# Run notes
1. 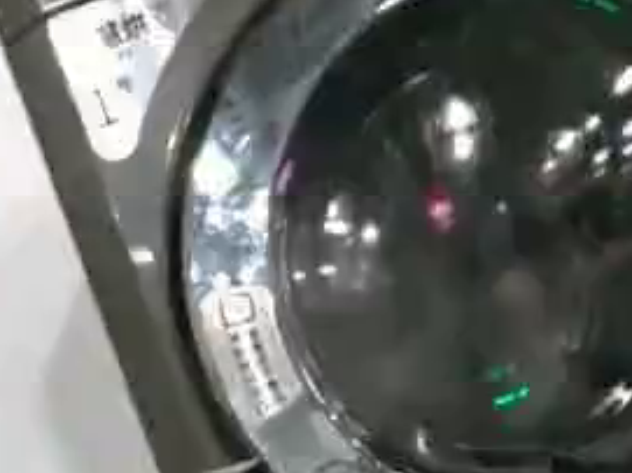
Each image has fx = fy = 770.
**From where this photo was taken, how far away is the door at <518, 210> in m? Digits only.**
0.710

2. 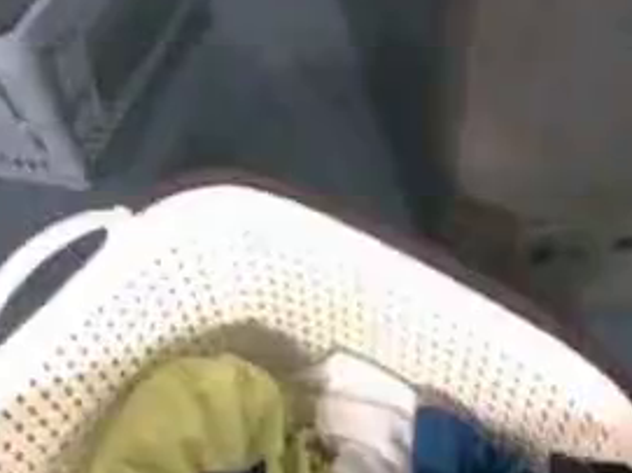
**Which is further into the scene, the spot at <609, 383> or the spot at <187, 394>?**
spot at <187, 394>

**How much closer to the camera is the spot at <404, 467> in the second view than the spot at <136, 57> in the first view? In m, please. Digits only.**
0.142

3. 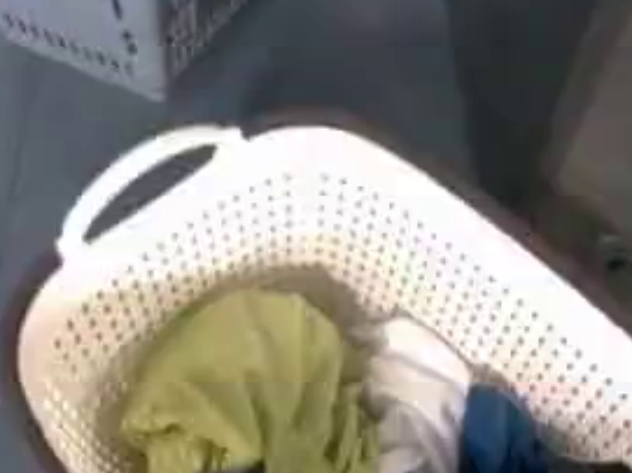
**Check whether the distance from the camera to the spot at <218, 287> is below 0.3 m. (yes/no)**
No.

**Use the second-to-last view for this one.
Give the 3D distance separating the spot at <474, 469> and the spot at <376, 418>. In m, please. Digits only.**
0.080

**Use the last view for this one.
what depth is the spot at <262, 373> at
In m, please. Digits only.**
0.515

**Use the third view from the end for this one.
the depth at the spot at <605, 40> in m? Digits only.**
0.688

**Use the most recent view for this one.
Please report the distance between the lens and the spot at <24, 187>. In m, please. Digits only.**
0.671

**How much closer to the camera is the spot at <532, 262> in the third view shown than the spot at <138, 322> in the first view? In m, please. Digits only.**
0.184

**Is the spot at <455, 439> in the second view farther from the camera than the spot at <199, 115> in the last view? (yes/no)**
No.

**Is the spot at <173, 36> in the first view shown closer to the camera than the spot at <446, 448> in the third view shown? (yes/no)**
No.

